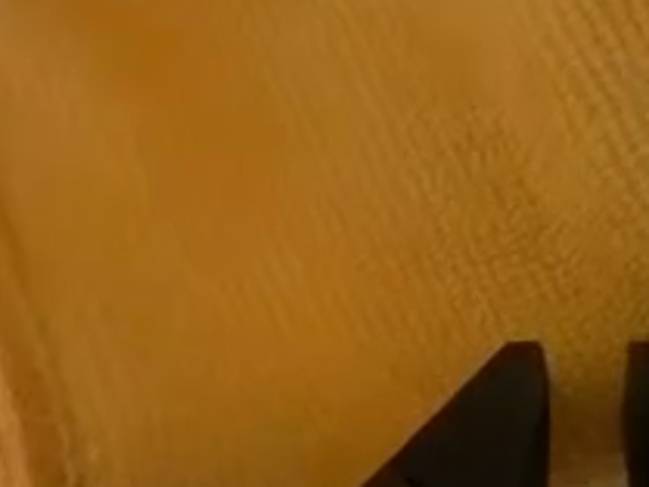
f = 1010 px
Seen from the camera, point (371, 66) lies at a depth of 0.125 m.
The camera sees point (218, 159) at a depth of 0.130 m.
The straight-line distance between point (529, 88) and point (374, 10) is 0.024 m.
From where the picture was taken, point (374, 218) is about 0.120 m away.
